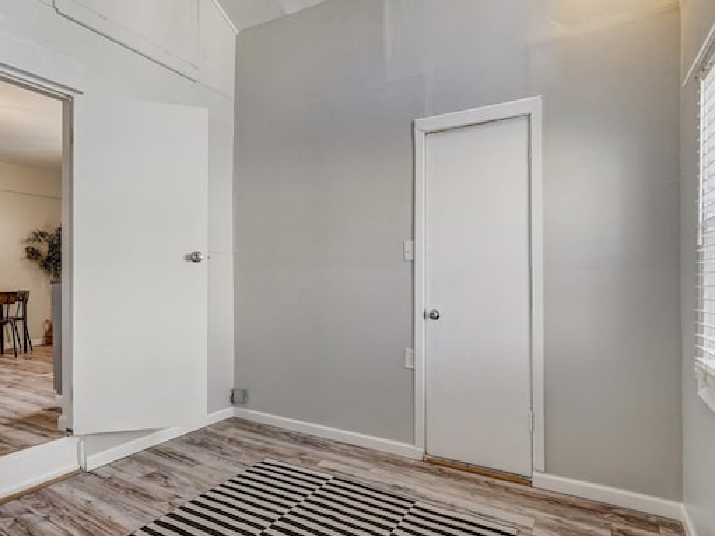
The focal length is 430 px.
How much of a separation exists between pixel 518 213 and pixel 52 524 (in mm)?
2735

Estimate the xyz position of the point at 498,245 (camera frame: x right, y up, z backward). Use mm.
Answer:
(782, 123, -2451)

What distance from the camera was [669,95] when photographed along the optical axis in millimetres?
2091

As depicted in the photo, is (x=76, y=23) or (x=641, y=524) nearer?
(x=641, y=524)

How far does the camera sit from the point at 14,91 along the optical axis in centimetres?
356

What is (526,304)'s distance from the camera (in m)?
2.38

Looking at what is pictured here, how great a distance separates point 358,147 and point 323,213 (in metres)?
0.50

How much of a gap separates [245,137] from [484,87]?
182cm

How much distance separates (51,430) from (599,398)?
10.7ft

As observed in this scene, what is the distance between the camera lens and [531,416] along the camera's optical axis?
235cm

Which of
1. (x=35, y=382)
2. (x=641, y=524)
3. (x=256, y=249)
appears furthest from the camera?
(x=35, y=382)

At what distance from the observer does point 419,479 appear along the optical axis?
7.83ft

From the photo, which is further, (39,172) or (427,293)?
(39,172)

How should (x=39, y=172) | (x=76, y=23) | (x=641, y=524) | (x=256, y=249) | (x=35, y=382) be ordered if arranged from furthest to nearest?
(x=39, y=172) > (x=35, y=382) > (x=256, y=249) > (x=76, y=23) > (x=641, y=524)

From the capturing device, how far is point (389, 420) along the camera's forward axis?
276cm

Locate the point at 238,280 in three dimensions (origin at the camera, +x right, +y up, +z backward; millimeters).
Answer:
(-952, -102, -3375)

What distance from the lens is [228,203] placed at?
11.0 feet

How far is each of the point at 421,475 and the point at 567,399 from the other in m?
0.89

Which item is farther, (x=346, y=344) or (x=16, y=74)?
(x=346, y=344)

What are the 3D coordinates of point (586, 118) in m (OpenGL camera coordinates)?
(1.15, 0.75, -2.25)

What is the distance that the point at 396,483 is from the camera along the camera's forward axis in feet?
7.63

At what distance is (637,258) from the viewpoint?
214 centimetres

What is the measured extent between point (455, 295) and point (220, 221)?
1.85 meters
